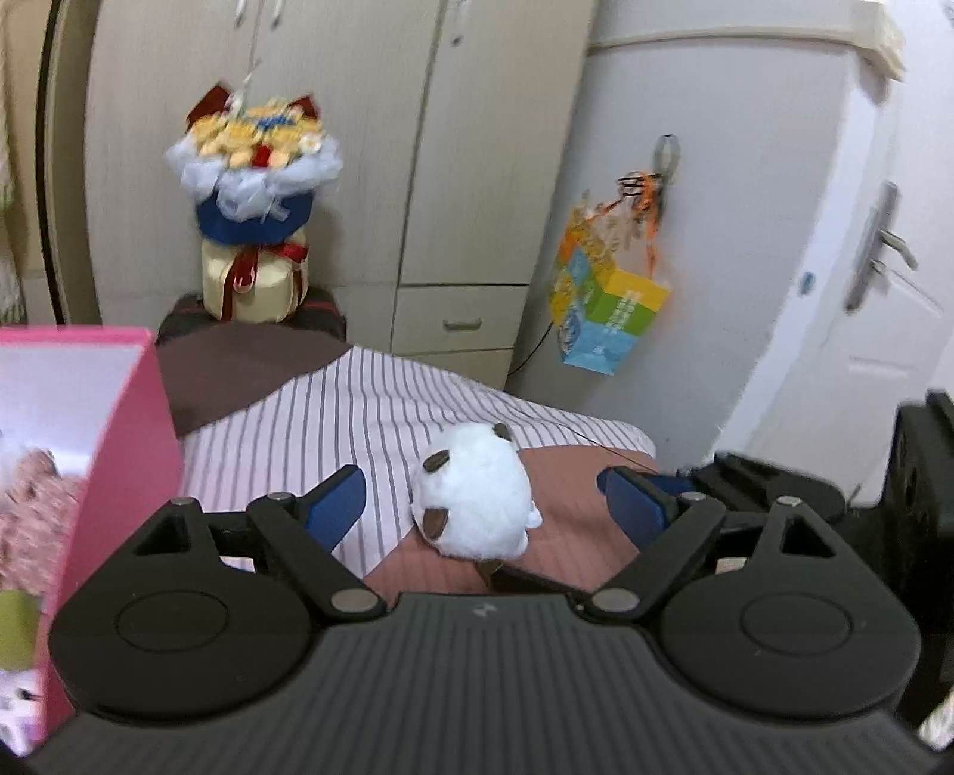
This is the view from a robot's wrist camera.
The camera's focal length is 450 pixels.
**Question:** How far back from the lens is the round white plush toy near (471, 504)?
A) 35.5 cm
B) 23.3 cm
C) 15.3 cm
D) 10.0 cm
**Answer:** B) 23.3 cm

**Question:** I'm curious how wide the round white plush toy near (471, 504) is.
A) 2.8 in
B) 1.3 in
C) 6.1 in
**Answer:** A) 2.8 in

